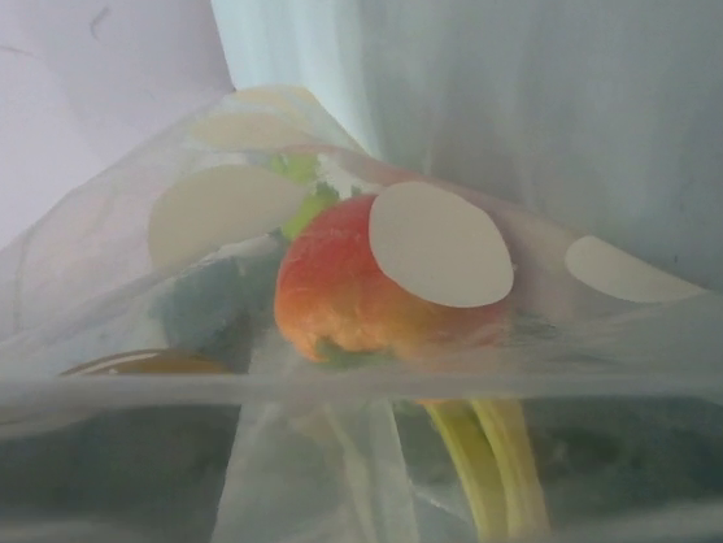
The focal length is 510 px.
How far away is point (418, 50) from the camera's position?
182 millimetres

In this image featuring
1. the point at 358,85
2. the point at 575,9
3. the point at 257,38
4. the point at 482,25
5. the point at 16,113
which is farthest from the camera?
the point at 16,113

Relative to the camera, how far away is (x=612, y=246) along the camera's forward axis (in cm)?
12.5

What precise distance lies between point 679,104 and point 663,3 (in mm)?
19

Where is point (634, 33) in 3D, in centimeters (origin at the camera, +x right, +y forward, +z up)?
(5.6, 9.9, 4.9)

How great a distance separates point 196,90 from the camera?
2.143 ft

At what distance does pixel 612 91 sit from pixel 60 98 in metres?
0.649

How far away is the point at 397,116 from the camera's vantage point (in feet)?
0.723

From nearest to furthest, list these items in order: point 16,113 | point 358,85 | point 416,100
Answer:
point 416,100 → point 358,85 → point 16,113

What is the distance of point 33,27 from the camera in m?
0.537

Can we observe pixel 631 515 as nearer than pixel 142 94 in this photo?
Yes

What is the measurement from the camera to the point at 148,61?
60.6cm

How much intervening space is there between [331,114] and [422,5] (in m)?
0.142

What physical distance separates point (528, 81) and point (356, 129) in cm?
15.2

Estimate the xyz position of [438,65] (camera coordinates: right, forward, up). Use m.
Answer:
(0.027, 0.174, 0.072)

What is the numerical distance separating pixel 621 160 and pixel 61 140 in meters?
0.676

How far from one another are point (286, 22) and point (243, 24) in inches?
5.37

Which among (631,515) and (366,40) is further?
(366,40)

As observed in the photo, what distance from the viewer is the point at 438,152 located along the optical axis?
0.199 m

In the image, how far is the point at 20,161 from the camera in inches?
24.40

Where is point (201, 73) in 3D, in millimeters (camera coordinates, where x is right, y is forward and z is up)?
(-201, 641, 250)

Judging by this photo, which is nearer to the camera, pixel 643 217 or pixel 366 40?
pixel 643 217

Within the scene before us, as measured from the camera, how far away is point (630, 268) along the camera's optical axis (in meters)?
0.115
